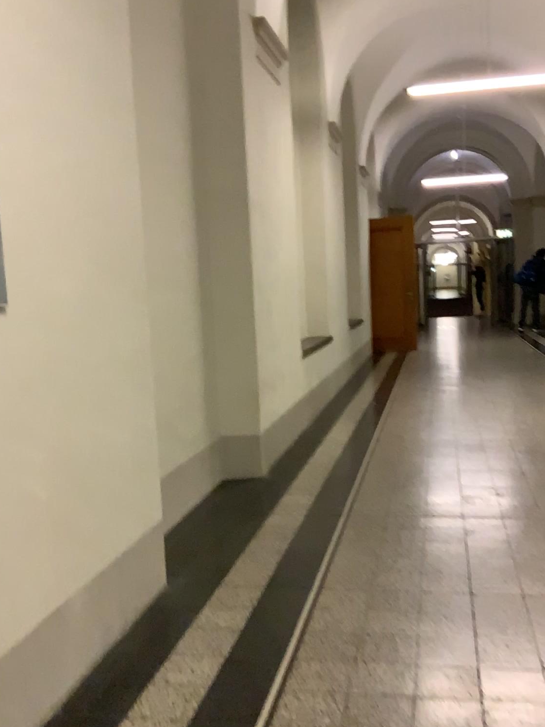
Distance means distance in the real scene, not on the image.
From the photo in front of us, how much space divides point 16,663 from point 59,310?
1027 mm

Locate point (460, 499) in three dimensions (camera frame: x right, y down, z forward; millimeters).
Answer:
(1052, 761, 4293)

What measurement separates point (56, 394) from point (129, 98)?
50.8 inches

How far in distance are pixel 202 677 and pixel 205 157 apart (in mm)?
3296

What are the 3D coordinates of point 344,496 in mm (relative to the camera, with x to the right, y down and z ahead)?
(419, 773, 4504)

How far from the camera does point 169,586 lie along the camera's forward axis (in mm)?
3295

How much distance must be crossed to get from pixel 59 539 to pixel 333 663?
98cm

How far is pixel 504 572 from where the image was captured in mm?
3259

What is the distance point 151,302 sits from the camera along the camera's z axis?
362cm

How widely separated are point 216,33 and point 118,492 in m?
3.20

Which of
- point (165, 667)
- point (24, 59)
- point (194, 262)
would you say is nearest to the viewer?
point (24, 59)

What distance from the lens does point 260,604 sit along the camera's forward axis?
3062mm

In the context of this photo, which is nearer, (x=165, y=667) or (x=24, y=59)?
(x=24, y=59)

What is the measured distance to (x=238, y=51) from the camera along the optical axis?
4912 millimetres

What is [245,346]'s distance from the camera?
16.3ft

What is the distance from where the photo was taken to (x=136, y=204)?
306 centimetres

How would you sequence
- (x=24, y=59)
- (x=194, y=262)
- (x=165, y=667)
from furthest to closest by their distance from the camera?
1. (x=194, y=262)
2. (x=165, y=667)
3. (x=24, y=59)

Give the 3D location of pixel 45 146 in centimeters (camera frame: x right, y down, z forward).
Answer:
(-68, -65, 234)

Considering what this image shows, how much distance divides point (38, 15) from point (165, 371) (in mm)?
1805

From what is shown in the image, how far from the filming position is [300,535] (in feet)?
12.7

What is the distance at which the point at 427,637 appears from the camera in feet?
8.86

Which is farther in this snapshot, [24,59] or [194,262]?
[194,262]
